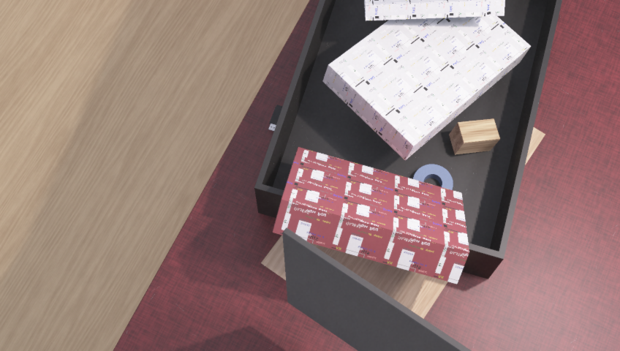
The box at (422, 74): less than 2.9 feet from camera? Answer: no
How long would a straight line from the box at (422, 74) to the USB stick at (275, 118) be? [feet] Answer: It comes to 0.9 feet.
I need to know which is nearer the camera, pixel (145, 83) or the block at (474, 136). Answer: The block at (474, 136) is nearer the lens.
